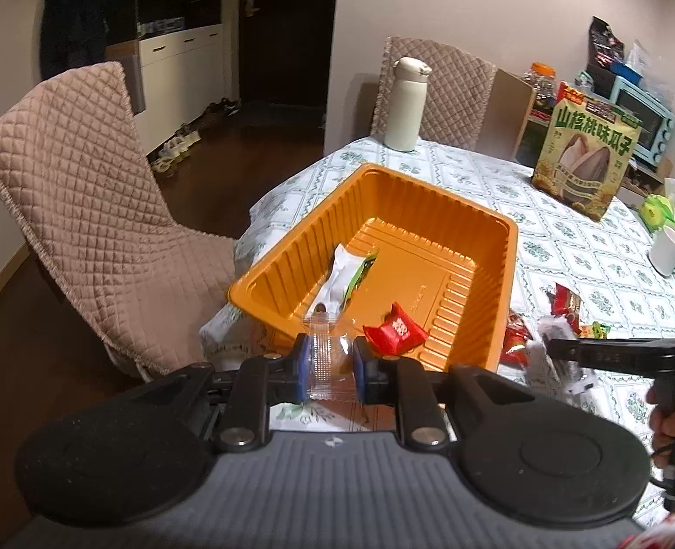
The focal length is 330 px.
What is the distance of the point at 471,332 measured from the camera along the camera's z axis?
28.5 centimetres

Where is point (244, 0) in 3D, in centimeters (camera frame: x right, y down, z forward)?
(-84.0, -246.8, 208.5)

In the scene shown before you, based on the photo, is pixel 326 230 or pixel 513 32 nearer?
pixel 326 230

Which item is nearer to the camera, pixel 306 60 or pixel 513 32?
pixel 513 32

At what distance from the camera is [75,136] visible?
18.96 inches

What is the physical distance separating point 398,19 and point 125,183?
1.190m

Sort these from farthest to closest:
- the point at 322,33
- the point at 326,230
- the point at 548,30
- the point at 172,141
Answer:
1. the point at 322,33
2. the point at 172,141
3. the point at 548,30
4. the point at 326,230

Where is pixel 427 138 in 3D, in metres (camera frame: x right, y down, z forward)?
(0.356, -0.534, 1.178)

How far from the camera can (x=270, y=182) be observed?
1838 millimetres

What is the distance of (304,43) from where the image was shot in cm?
230.8

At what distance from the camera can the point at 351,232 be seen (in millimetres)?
395

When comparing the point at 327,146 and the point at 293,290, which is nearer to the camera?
the point at 293,290

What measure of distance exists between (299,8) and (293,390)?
3.065m

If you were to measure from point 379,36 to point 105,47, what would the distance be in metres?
1.606

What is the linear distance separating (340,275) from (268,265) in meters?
0.081

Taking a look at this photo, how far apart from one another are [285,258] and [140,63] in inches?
80.82

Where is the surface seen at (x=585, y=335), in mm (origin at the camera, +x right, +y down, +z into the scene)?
(300, 77, 307)

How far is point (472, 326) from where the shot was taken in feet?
0.955

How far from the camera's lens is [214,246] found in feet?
2.750

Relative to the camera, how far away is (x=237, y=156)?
6.771ft

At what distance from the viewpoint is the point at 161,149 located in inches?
76.58

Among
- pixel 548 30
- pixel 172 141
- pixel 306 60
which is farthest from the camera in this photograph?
pixel 306 60

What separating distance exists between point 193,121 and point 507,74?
2.293 m
